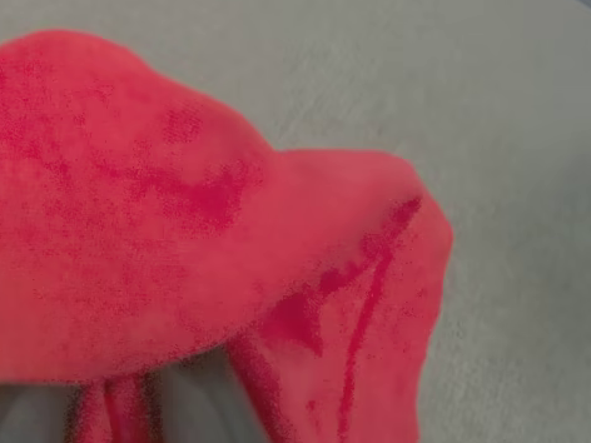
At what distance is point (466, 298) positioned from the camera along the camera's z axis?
32.3cm

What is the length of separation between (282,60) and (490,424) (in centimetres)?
22.1

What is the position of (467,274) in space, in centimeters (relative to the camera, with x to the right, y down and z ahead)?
(7.9, 2.4, 33.3)

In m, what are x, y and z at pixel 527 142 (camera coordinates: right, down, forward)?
(0.139, -0.051, 0.428)

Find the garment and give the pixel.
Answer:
(24, 219)

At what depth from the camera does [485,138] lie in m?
0.414

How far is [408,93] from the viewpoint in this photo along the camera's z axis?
0.414 meters

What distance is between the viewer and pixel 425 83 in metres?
0.428

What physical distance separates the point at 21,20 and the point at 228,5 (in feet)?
0.476

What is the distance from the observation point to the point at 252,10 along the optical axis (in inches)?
16.25

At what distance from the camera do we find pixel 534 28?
53.1 centimetres

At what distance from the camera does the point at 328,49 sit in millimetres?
414

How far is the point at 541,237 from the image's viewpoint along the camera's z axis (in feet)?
1.236
